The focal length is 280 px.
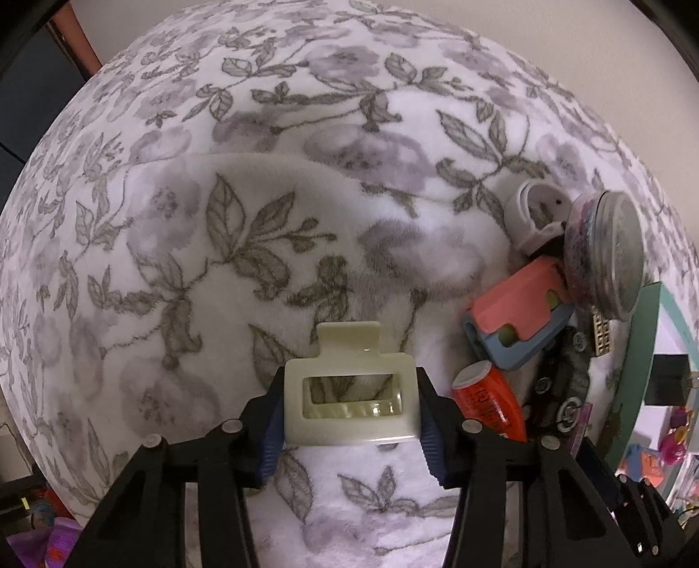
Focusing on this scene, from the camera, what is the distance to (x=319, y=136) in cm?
15.8

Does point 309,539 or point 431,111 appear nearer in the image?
point 309,539

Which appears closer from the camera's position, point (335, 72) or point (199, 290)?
point (199, 290)

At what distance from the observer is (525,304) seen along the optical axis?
0.385 feet

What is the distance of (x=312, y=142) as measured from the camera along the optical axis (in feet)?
0.515

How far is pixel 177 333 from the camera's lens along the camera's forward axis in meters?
0.129

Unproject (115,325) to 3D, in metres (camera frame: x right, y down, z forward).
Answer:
(-0.148, 0.023, 0.128)

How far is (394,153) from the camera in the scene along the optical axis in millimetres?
156

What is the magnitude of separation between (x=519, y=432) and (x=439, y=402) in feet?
0.172

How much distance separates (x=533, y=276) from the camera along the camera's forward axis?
122mm

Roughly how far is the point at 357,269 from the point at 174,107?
22.0cm

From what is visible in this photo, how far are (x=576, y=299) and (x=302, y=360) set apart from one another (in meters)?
0.142

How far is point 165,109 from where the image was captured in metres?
0.171

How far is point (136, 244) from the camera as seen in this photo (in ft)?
0.459

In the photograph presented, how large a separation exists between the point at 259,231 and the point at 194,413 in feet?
0.344

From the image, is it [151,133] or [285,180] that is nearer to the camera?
[285,180]

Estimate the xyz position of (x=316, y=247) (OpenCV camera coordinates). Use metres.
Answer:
(-0.017, -0.019, 0.141)
